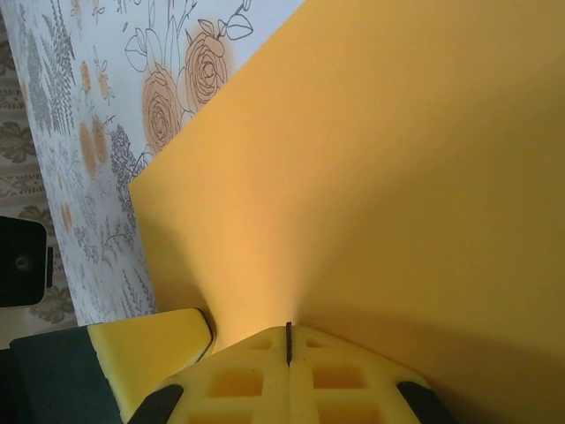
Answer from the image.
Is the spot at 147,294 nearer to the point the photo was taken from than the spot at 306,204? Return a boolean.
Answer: false
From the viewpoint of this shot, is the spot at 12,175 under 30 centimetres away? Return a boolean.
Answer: false
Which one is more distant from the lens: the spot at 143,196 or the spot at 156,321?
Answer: spot at 143,196
